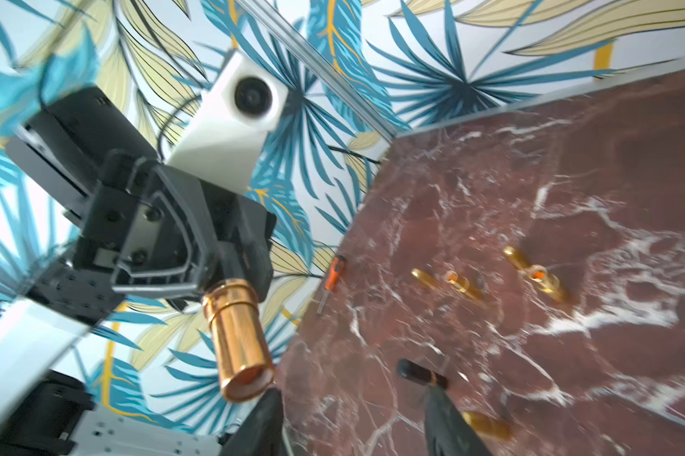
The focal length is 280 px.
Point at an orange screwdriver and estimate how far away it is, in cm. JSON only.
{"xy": [339, 262], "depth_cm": 69.3}
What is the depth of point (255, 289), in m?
0.120
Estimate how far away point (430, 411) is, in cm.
8.9
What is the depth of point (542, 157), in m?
0.408
